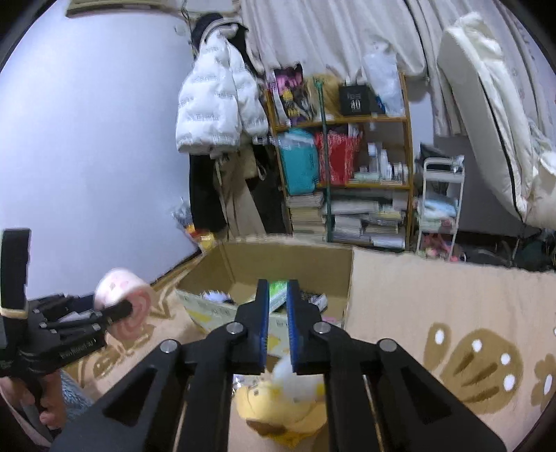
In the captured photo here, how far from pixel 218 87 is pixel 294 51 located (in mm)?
566

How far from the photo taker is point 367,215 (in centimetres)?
105.6

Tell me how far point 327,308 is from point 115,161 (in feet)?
3.977

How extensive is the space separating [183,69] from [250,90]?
0.712 metres

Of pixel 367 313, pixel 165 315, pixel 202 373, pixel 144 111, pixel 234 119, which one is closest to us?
pixel 202 373

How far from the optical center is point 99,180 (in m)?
0.822

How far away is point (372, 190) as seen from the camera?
102.5 centimetres

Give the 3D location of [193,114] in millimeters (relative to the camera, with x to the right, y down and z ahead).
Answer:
(-351, -486, 759)

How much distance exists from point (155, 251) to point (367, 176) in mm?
1267

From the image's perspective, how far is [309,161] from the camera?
1008 mm

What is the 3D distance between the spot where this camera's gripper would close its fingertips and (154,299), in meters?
0.174

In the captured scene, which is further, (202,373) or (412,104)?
(412,104)

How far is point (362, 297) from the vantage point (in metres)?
0.359

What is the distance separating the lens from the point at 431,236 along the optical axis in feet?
3.215

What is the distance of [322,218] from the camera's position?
1140 millimetres

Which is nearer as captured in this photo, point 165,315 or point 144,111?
point 165,315

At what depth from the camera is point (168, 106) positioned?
3.475 feet

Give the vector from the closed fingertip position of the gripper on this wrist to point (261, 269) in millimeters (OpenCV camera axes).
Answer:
(-30, 35, 265)

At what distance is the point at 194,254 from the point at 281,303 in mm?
1209

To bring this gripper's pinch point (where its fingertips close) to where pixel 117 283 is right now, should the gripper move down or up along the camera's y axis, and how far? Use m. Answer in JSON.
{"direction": "down", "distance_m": 0.021}

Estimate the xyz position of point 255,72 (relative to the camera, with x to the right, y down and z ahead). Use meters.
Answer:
(-0.131, -0.940, 1.020)

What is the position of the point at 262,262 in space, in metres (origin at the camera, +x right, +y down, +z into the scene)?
(-0.027, 0.058, 0.386)

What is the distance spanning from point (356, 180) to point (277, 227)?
555 millimetres

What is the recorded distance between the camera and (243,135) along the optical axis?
3.230 ft

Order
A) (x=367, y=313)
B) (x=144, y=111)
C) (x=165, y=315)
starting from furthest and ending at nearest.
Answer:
(x=144, y=111) > (x=165, y=315) > (x=367, y=313)

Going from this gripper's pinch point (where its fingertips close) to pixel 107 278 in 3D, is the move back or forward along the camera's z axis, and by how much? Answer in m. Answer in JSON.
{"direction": "forward", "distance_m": 0.055}

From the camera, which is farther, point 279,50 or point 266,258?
point 279,50
